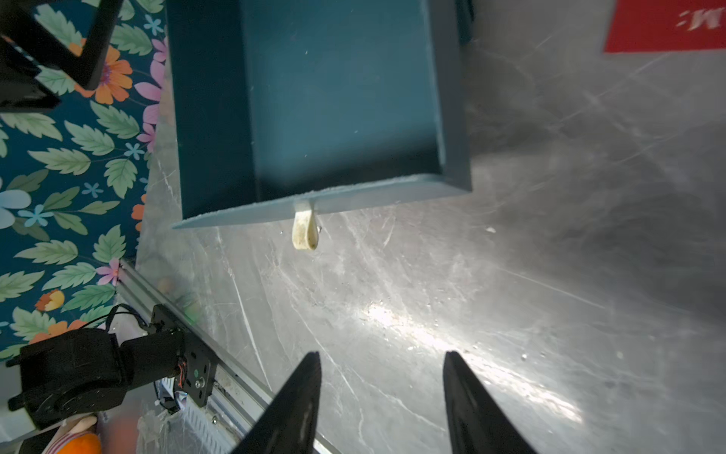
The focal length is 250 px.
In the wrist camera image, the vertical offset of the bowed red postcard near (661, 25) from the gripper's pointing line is 4.7 inches up.
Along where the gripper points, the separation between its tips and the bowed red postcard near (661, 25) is 4.8 inches.
